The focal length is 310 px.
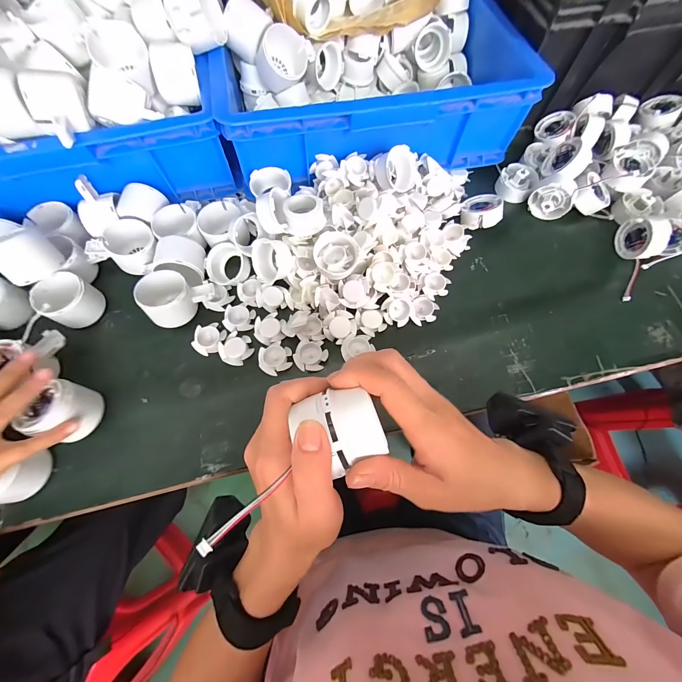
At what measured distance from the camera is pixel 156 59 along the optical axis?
0.359m

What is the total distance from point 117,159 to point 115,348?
0.237 metres

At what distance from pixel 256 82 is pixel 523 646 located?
63.5cm

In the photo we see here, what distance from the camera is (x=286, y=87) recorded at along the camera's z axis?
1.420ft

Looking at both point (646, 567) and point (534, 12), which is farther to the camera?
point (534, 12)

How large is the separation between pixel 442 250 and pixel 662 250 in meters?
0.281

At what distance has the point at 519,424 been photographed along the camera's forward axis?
0.830ft

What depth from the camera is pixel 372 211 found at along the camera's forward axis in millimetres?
382

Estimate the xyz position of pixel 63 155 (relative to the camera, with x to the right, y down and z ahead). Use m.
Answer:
(-0.320, -0.214, 0.358)

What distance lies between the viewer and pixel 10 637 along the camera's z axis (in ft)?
1.327

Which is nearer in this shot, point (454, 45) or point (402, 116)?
point (402, 116)

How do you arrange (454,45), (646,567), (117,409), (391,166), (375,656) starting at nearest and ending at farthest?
(375,656) < (646,567) < (117,409) < (391,166) < (454,45)

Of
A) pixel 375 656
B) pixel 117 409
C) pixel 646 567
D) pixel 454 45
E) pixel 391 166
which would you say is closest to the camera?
pixel 375 656

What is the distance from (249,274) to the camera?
16.32 inches

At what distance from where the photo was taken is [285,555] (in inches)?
7.91

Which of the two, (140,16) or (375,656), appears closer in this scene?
(375,656)

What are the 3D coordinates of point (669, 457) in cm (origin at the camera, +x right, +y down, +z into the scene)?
(108.4, 38.3, 102.2)

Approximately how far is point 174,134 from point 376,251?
0.282 m

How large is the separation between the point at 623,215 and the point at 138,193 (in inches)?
26.66

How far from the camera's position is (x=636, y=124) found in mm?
482

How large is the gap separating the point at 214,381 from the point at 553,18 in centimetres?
59.6

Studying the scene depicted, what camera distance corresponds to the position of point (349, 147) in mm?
424

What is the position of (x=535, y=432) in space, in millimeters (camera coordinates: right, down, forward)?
(155, 73, 247)
